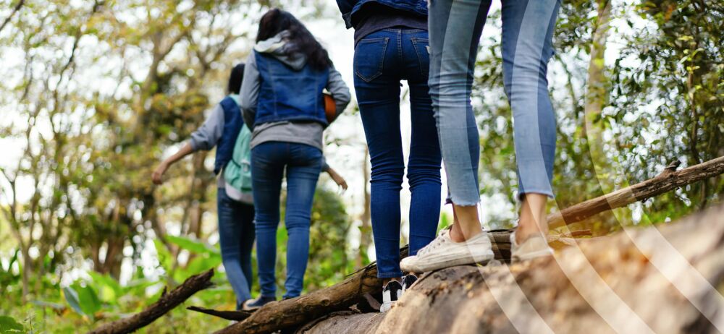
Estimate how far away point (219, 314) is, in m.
3.30
